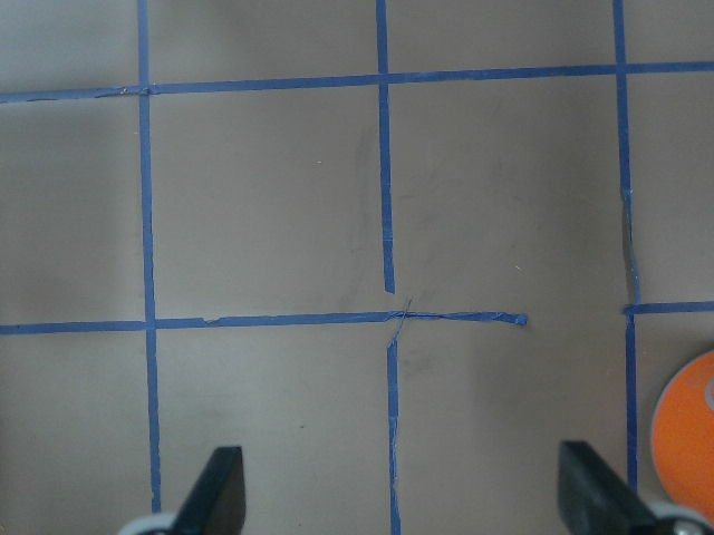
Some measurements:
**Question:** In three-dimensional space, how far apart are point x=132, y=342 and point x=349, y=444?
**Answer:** 9.6 inches

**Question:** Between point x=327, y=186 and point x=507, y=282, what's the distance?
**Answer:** 8.0 inches

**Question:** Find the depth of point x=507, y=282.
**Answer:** 20.4 inches

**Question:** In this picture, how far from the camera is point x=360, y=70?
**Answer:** 20.4 inches

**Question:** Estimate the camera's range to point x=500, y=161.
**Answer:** 20.3 inches

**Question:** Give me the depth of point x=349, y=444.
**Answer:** 20.6 inches

